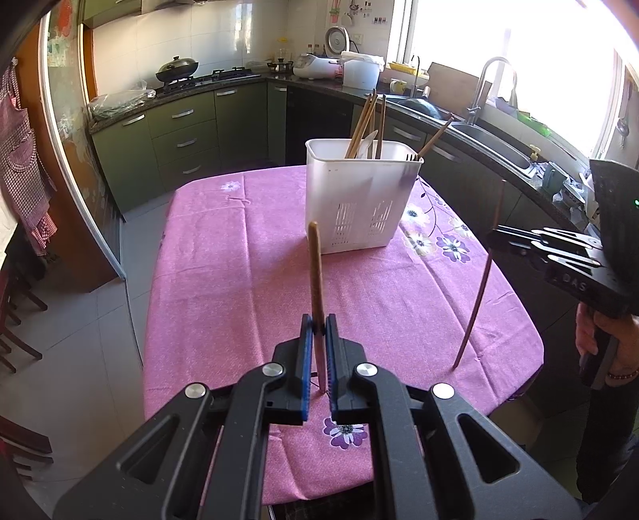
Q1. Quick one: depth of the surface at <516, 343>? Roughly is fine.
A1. 0.28 m

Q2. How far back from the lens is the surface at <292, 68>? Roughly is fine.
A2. 1.51 m

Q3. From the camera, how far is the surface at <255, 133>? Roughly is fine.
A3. 1.67 m

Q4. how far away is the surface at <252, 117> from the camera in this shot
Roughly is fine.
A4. 1.55 m

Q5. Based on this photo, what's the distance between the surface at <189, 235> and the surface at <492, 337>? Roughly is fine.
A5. 0.51 m

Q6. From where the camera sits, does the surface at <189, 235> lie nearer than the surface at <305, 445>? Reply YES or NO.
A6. NO

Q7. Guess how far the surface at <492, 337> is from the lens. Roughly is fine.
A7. 0.29 m

